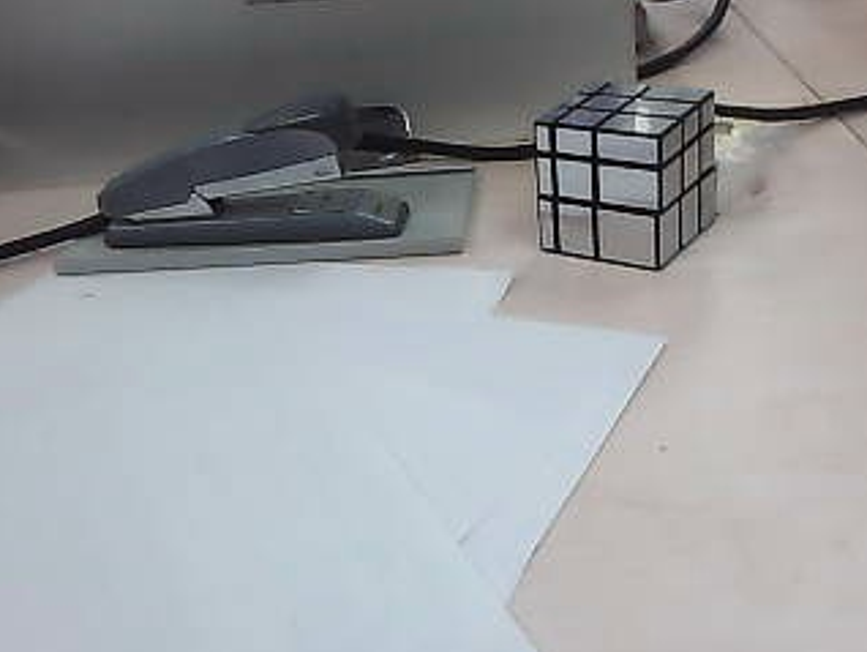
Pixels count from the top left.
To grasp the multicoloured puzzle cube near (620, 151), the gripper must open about 75 millimetres.
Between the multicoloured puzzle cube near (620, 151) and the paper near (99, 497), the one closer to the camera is the paper.
